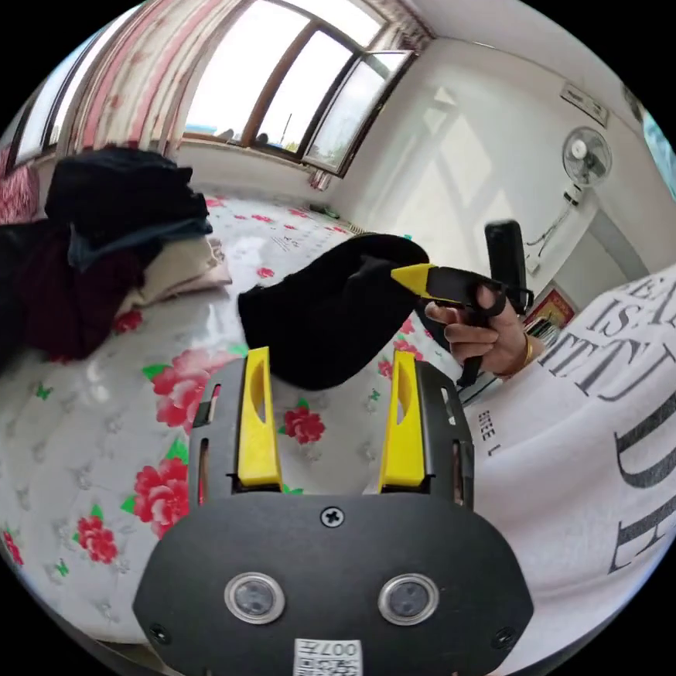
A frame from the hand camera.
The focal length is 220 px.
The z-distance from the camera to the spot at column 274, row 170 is 1.5 m.
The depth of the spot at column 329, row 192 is 2.0 m.
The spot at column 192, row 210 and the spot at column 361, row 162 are 2.0 m apart.
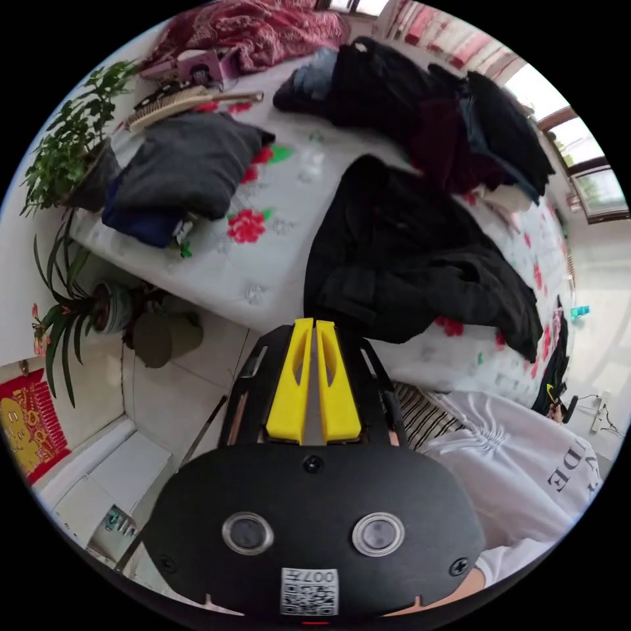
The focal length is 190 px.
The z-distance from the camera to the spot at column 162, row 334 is 0.7 m.
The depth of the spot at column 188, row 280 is 0.3 m.
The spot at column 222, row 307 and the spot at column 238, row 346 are 0.9 m apart.
